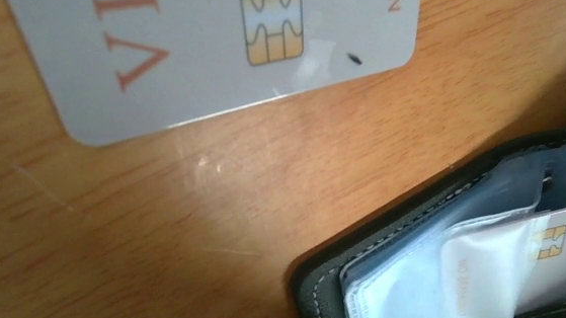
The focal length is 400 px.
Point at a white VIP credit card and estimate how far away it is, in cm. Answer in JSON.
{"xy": [141, 55], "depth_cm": 4.5}
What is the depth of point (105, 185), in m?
0.050
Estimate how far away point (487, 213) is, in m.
0.104
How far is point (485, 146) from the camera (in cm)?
9.7
